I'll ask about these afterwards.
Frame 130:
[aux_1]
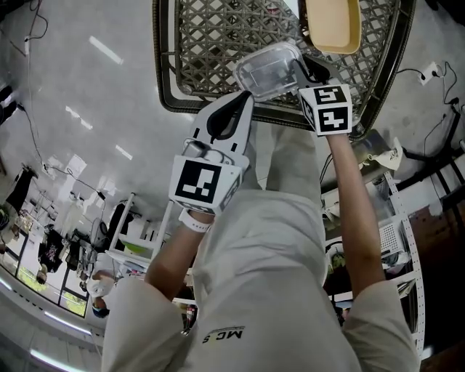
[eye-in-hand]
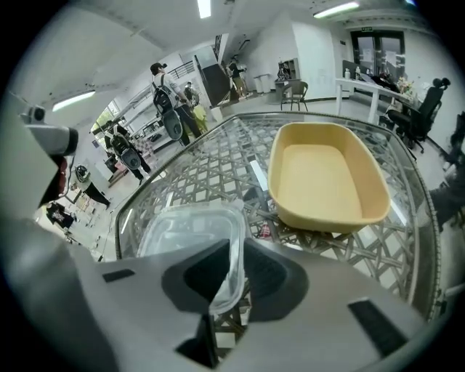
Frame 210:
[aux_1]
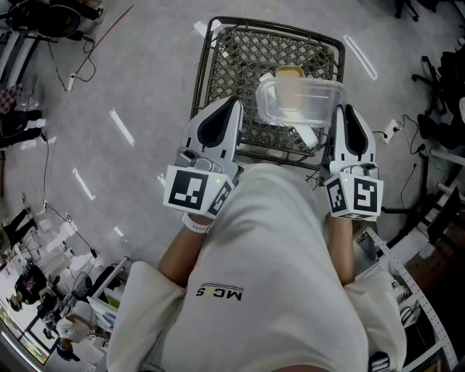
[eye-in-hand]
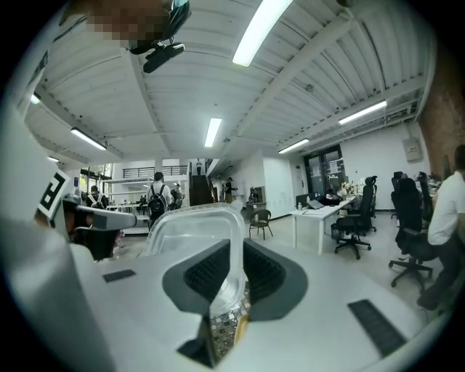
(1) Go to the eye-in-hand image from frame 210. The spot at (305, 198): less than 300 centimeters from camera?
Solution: yes
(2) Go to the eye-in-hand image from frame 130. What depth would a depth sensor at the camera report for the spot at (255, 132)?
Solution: Its depth is about 30 centimeters.
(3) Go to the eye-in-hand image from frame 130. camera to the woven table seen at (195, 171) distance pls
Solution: That's 25 centimeters.
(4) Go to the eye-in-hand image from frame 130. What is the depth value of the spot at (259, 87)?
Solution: 367 centimeters from the camera.
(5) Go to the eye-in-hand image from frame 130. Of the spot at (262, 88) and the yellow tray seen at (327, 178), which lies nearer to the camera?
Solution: Pretty sure it's the yellow tray seen at (327, 178).
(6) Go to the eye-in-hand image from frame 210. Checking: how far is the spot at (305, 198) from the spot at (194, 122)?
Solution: Best guess: 284 centimeters.
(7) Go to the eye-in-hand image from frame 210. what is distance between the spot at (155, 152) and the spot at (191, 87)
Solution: That's roughly 298 centimeters.
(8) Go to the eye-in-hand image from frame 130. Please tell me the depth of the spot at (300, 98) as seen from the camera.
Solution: Somewhere near 146 centimeters.
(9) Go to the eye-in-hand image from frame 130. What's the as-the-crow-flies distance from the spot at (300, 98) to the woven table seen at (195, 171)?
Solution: Around 229 centimeters.
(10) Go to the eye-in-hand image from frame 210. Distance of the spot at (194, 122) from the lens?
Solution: 226 centimeters, roughly.
